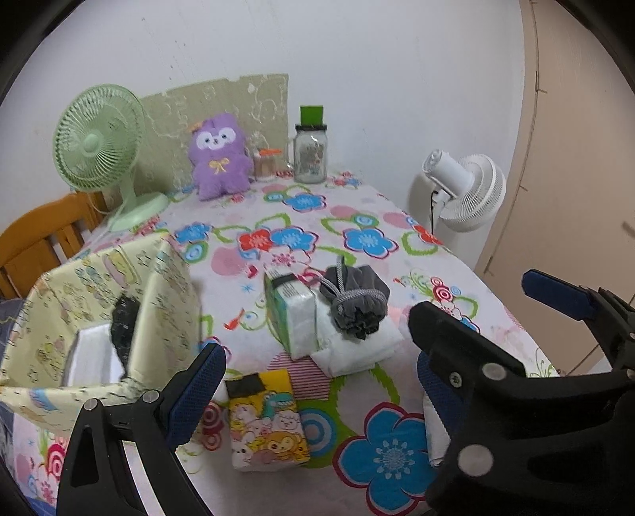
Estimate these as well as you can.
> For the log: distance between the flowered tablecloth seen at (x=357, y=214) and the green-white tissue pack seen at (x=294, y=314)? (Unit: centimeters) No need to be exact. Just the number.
30
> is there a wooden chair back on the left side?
yes, there is
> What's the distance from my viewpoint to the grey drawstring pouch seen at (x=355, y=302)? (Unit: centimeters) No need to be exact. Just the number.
18
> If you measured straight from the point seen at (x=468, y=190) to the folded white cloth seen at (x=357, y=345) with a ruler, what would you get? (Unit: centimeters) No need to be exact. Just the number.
69
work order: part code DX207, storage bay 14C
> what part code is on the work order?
DX207
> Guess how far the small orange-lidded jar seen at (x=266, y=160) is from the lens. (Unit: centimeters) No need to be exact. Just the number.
53
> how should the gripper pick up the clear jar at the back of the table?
gently around its sides, keeping it upright
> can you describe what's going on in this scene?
a table with a bright floral cloth stands against a pale wall, holding a plush toy, a jar, a fabric bin and a few packets. there's a green fan on the left and a white one on the right, near a beige door. black gripper jaws with blue pads reach in from the bottom and right.
